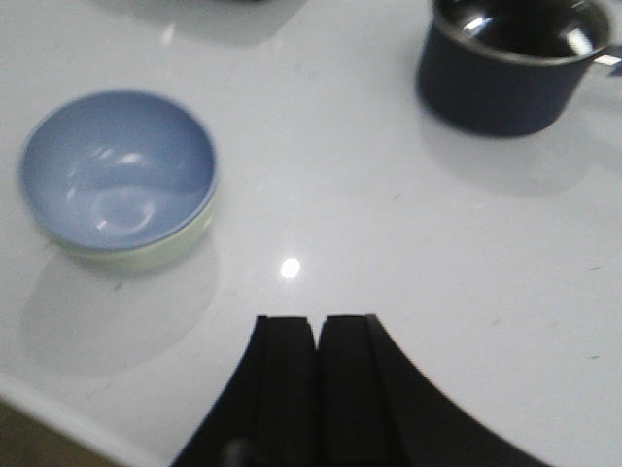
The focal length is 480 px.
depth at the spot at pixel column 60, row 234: 0.305 m
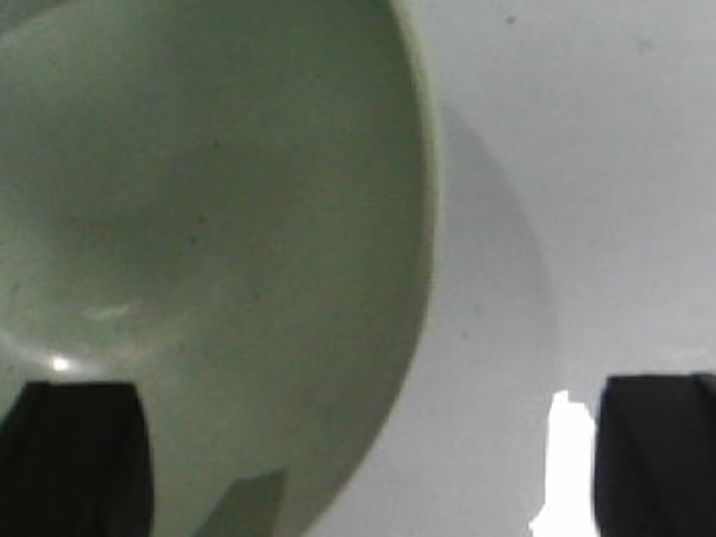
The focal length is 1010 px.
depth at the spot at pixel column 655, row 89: 0.193 m
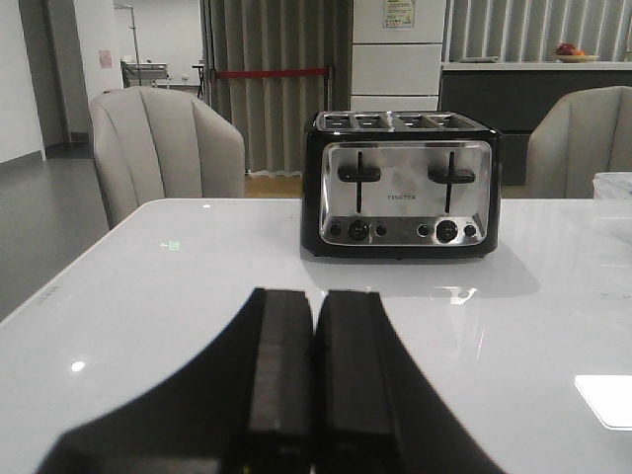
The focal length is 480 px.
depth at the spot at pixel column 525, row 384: 0.411 m
